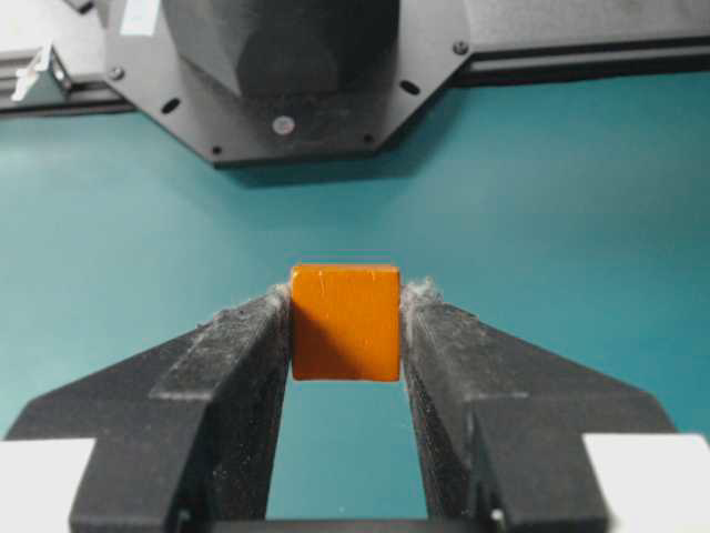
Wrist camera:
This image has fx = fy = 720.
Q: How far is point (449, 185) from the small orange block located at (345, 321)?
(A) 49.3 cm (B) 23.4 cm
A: (B) 23.4 cm
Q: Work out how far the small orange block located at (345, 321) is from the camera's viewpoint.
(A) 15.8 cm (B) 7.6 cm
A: (A) 15.8 cm
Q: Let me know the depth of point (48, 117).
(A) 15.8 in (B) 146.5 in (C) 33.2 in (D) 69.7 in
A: (A) 15.8 in
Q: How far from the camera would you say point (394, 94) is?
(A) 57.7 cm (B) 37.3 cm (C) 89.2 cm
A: (B) 37.3 cm
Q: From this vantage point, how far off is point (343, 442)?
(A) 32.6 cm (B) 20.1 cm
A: (A) 32.6 cm
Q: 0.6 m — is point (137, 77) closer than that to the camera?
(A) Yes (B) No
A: (A) Yes
